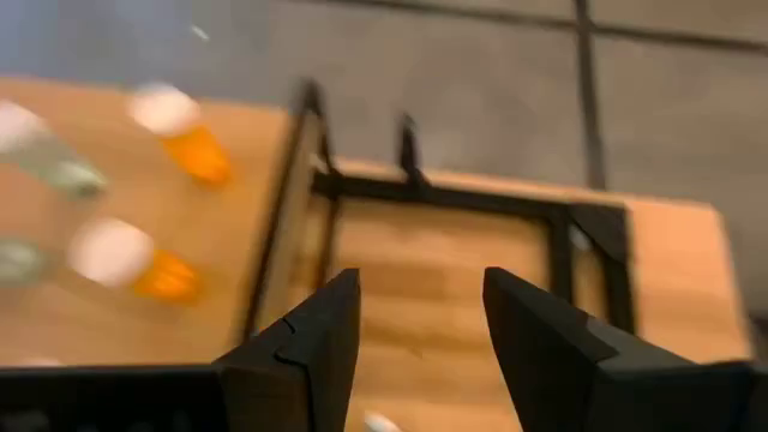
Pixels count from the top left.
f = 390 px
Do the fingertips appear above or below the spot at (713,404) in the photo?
above
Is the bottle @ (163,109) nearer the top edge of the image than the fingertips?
yes
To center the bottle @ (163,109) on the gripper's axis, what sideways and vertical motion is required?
left by 13.7 cm and up by 3.6 cm
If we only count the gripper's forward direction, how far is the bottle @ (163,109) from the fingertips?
12.4 cm
